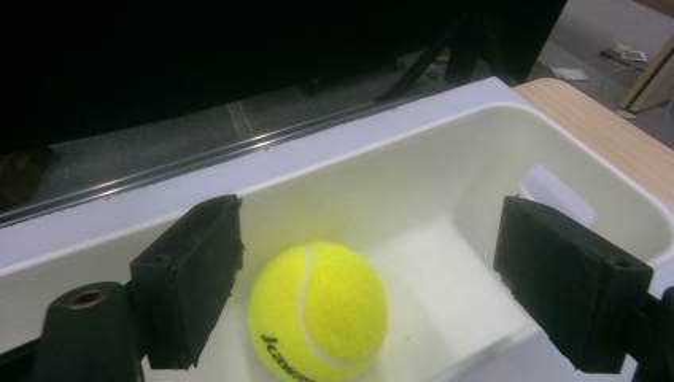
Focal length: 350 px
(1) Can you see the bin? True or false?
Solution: true
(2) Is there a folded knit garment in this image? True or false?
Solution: false
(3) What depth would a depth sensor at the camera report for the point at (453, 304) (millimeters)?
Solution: 209
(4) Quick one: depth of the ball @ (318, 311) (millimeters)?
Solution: 145
